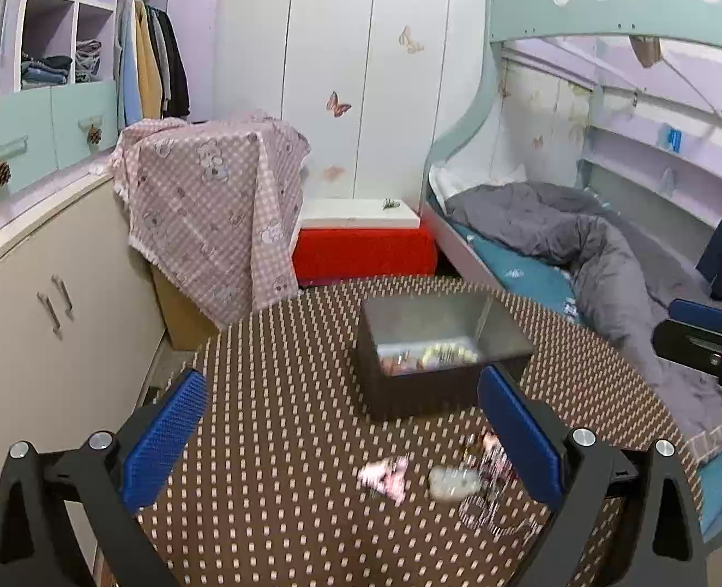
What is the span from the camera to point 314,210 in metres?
1.557

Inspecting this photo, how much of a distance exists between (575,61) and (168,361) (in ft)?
8.710

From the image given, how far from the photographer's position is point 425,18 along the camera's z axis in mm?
1246

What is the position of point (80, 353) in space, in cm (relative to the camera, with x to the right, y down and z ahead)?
(-68.6, 16.1, 61.0)

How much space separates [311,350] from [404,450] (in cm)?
14.2

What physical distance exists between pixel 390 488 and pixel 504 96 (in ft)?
6.402

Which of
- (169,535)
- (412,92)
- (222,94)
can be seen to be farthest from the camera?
(412,92)

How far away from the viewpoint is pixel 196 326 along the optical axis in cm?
115.4

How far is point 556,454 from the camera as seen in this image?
6.5cm

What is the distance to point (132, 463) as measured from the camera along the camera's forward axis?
0.192 ft

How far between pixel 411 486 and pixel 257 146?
0.905 meters

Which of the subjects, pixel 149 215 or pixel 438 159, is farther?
pixel 438 159

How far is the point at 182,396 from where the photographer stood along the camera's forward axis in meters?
0.090

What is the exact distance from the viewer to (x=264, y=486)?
0.212 m

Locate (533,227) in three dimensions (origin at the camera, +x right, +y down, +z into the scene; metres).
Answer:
(0.708, -0.260, 1.230)

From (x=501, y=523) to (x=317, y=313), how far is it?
0.969ft

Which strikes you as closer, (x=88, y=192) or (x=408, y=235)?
(x=88, y=192)

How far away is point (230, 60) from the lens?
122.4 centimetres

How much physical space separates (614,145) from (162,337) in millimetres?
2586

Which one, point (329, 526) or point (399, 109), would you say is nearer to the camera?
point (329, 526)

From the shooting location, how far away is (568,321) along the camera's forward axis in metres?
0.414

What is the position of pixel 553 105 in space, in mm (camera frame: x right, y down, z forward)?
(1184, -1107, 1556)

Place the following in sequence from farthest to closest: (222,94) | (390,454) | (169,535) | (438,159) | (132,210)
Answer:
(438,159) > (222,94) > (132,210) > (390,454) > (169,535)
